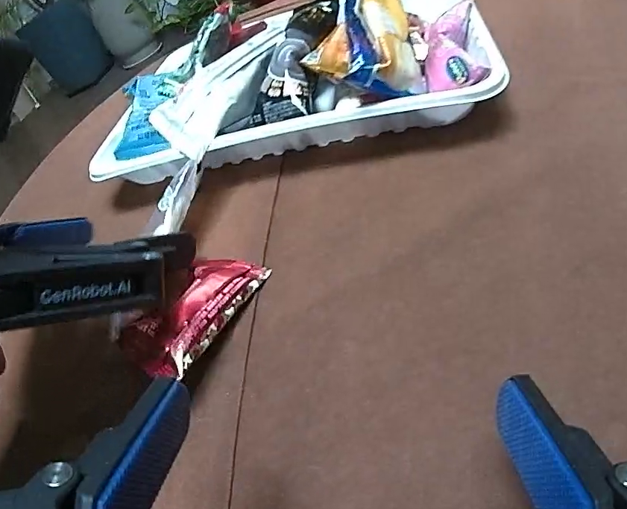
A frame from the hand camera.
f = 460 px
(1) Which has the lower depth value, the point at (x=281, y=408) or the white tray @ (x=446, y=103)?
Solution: The point at (x=281, y=408)
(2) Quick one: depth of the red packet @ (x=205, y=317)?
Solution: 18.7 cm
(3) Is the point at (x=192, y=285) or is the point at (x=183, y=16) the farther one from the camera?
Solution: The point at (x=183, y=16)
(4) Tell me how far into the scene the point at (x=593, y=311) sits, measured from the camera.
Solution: 14.5 cm
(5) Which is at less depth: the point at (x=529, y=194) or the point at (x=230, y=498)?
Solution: The point at (x=230, y=498)
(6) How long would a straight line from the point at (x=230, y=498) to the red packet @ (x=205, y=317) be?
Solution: 7.5 cm
